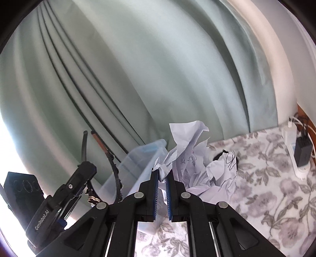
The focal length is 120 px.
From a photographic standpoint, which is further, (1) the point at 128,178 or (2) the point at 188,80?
(1) the point at 128,178

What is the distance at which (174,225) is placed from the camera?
0.921ft

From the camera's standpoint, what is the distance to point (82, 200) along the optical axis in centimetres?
35.8

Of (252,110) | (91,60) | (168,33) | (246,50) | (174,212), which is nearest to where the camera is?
(174,212)

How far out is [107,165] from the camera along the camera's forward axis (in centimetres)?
48.8

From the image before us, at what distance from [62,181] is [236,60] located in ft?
2.26

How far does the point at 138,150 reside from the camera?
0.50 m

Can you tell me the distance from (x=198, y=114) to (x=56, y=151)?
1.776ft

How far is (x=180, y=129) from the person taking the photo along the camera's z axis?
0.15 meters

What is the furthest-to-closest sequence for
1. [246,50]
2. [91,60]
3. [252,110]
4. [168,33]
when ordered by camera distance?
[91,60] → [252,110] → [168,33] → [246,50]

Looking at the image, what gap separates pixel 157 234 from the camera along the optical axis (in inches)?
10.98

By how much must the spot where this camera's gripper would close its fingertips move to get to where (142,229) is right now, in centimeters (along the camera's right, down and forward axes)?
(-4.9, 22.4, 13.9)

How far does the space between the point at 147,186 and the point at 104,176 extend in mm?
477

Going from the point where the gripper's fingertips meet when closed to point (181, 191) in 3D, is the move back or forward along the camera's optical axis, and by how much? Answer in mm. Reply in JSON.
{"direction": "back", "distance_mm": 45}

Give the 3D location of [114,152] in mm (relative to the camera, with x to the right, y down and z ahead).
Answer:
(-206, 69, 525)

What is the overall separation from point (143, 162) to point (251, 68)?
537 mm

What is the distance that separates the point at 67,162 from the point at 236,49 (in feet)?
2.07

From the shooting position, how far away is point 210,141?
1.572ft

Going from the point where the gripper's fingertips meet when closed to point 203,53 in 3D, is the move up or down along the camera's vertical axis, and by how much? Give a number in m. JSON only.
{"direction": "up", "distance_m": 0.262}

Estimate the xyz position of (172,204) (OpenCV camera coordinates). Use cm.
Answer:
(0.8, 4.4, 7.0)

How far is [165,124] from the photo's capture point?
536 millimetres

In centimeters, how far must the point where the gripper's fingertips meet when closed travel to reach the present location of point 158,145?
28.9

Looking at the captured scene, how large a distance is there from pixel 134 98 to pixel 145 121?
119 millimetres

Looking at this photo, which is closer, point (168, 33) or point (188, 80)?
point (168, 33)

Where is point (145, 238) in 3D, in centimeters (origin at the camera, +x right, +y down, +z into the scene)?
(-4.5, 31.6, 28.2)

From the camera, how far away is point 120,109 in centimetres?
53.5

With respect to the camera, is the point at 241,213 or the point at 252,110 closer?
the point at 241,213
